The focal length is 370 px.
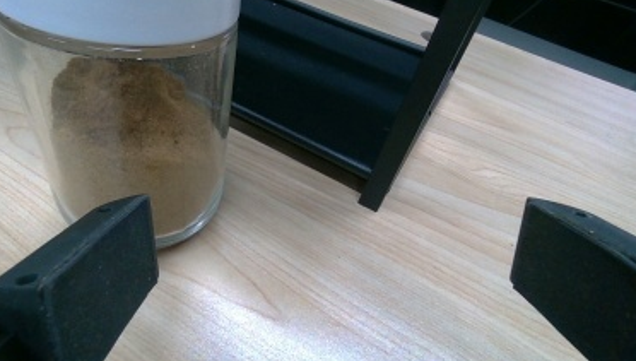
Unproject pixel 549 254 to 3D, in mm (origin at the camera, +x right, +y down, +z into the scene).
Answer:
(33, 11, 55)

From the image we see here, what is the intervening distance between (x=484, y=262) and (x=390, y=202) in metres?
0.04

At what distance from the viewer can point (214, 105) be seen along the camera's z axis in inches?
2.92

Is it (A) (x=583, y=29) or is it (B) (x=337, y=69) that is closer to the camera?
(B) (x=337, y=69)

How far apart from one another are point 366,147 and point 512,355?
0.08 m

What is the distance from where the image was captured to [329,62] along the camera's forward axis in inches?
7.64

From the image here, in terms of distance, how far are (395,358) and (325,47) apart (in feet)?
0.55

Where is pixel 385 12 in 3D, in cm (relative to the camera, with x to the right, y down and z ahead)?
(5.9, -14.9, 33.2)

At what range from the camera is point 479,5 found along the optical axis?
8.3 cm

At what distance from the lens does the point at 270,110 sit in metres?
0.14

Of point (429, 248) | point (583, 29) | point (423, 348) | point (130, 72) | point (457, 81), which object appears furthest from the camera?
point (583, 29)

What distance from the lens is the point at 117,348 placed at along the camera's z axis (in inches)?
2.99

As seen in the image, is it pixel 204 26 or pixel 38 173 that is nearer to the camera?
pixel 204 26

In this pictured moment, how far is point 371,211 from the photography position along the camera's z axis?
0.13m

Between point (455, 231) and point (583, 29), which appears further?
point (583, 29)

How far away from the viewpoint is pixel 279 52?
0.19 metres

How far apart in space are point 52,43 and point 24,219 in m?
0.06

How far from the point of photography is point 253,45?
19.0 centimetres

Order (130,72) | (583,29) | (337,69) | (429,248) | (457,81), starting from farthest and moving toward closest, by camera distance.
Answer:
(583,29) → (457,81) → (337,69) → (429,248) → (130,72)

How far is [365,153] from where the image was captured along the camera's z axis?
13.5 centimetres

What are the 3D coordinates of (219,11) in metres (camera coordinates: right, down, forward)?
(-0.016, -0.028, 0.061)

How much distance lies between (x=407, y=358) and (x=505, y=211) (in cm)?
8.2

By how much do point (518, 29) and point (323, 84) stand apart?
136.7 cm
